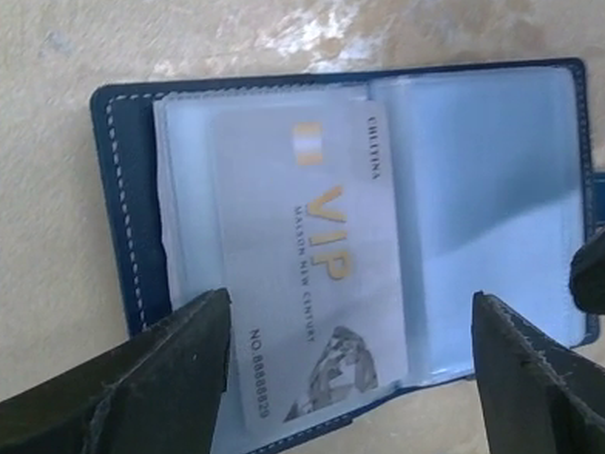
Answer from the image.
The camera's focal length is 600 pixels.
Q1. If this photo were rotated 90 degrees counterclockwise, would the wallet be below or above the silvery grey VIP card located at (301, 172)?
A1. above

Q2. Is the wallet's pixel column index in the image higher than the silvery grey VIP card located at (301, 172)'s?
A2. yes

